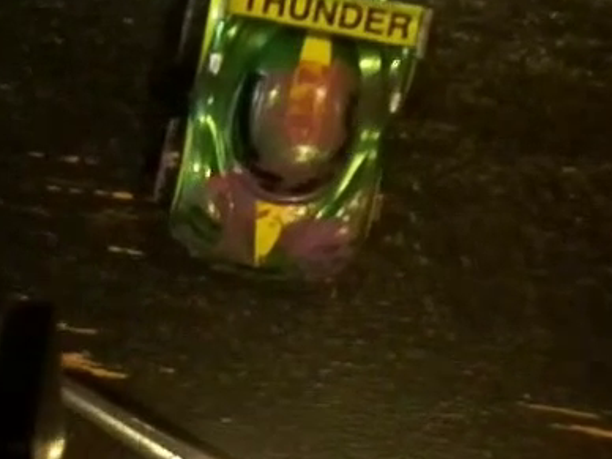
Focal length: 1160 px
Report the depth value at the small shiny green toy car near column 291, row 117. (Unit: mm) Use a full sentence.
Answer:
Along the camera's viewing axis, the small shiny green toy car near column 291, row 117 is 283 millimetres out.
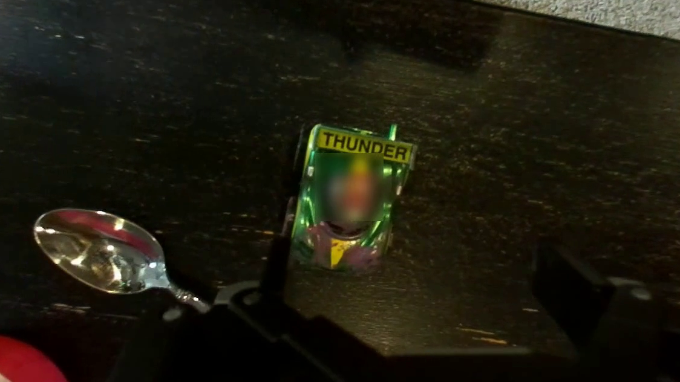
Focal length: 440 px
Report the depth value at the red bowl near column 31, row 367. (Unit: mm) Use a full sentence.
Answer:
Along the camera's viewing axis, the red bowl near column 31, row 367 is 233 millimetres out.
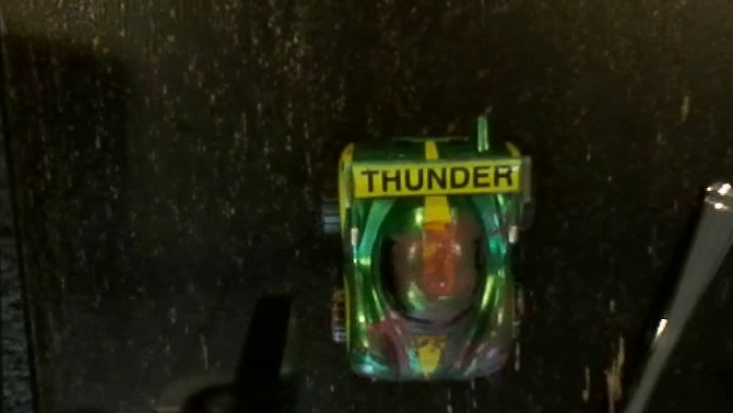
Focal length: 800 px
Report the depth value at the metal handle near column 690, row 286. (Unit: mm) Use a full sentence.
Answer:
Along the camera's viewing axis, the metal handle near column 690, row 286 is 276 millimetres out.
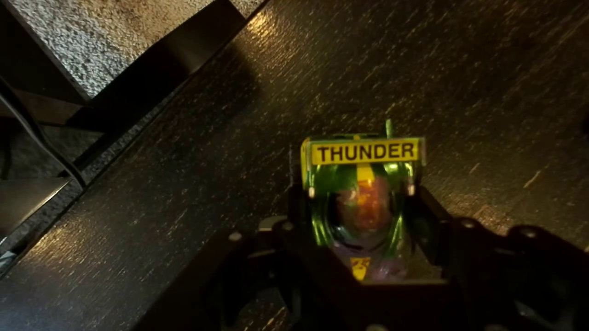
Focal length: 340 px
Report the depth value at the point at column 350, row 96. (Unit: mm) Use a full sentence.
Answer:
Along the camera's viewing axis, the point at column 350, row 96 is 221 millimetres out.
